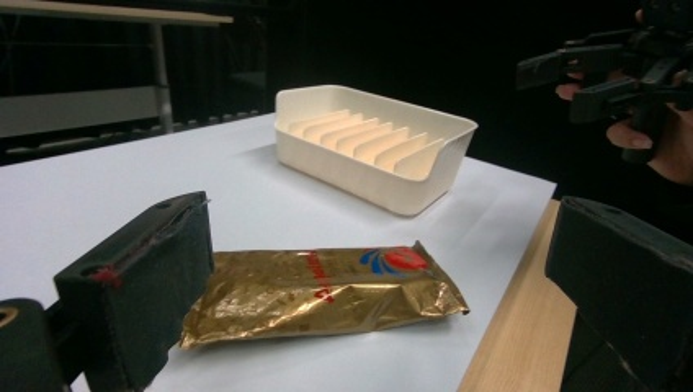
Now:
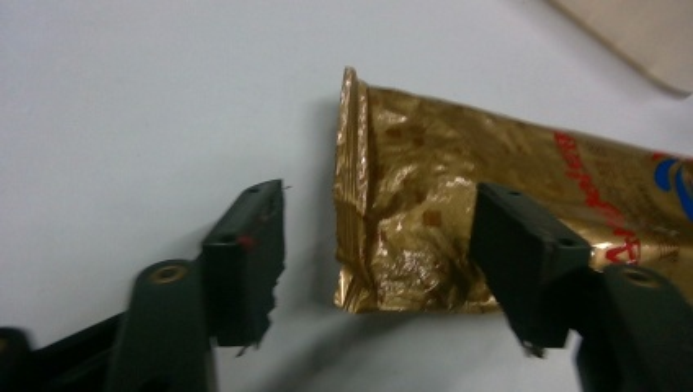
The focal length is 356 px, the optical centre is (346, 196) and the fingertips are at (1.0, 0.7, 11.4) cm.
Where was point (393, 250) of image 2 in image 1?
[209, 319]
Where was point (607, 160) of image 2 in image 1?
[334, 258]
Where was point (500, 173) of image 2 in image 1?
[268, 275]
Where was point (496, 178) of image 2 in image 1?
[264, 278]
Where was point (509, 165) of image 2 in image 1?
[275, 271]
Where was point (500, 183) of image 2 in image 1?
[266, 279]
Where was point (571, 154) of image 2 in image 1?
[313, 259]
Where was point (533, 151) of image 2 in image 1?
[292, 262]
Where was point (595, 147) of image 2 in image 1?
[327, 253]
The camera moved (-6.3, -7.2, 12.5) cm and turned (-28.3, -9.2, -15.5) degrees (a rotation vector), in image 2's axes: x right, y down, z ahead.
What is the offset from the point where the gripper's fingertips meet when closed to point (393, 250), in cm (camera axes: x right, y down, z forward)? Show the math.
Match in image 1: (209, 319)
Lens distortion: small
Corrected for the turn = (209, 319) rotated by (28.3, 9.2, 15.5) degrees = (271, 108)
Disparity in y = 108 - 250 = -142 px
Pixels from centre = 108 - 196 = -88 px
Depth = (focal length * move down - pixels from centre * move ahead) / disparity = (356 * (-7.2) - (-88) * 12.5) / (-142) = (-2563.2 - (-1100)) / (-142) = -1463.2 / (-142) = 10.3 cm
Right of the camera = (x - centre x) * depth / focal length = (393 - 346) * 10.3 / 356 = 1.4 cm
Down from the camera = (y - centre y) * depth / focal length = (250 - 196) * 10.3 / 356 = 1.6 cm
Offset = (right, down, depth) - fingertips = (1.4, 1.6, 10.3) - (1.0, 0.7, 11.4) = (0.4, 0.9, -1.1) cm
Between the fingers? yes
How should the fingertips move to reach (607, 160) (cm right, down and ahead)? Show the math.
Match in image 1: (334, 258)
Lens distortion: small
Corrected for the turn = (334, 258) rotated by (28.3, 9.2, 15.5) degrees = (401, 82)
Disparity in x = 401 - 607 = -206 px
Pixels from centre = 401 - 346 = 55 px
Depth = (focal length * move right - pixels from centre * move ahead) / disparity = (356 * (-6.3) - 55 * 12.5) / (-206) = (-2242.8 - 687.5) / (-206) = -2930.3 / (-206) = 14.2 cm
Right of the camera = (x - centre x) * depth / focal length = (607 - 346) * 14.2 / 356 = 10.4 cm
Down from the camera = (y - centre y) * depth / focal length = (160 - 196) * 14.2 / 356 = -1.4 cm
Offset = (right, down, depth) - fingertips = (10.4, -1.4, 14.2) - (1.0, 0.7, 11.4) = (9.4, -2.1, 2.8) cm
Between the fingers? no
